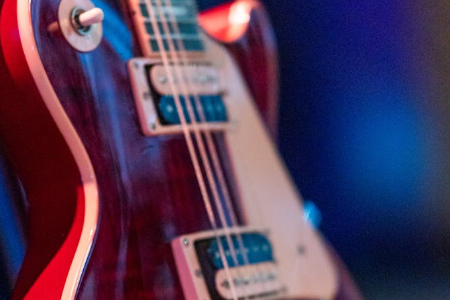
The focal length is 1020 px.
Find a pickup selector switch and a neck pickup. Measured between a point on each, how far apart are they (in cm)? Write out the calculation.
Pickup selector switch: at (80, 21), depth ~ 55.0 cm
Neck pickup: at (178, 97), depth ~ 60.5 cm
Gap in the image plane ~ 6.0 cm
Depth gap = 60.5 - 55.0 = 5.5 cm
Total distance = sqrt(gap in the image plane**2 + depth gap**2) = sqrt(6.0**2 + 5.5**2) = 8.1 cm
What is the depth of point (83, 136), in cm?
55.0
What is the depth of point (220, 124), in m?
0.632
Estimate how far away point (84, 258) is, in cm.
53.1
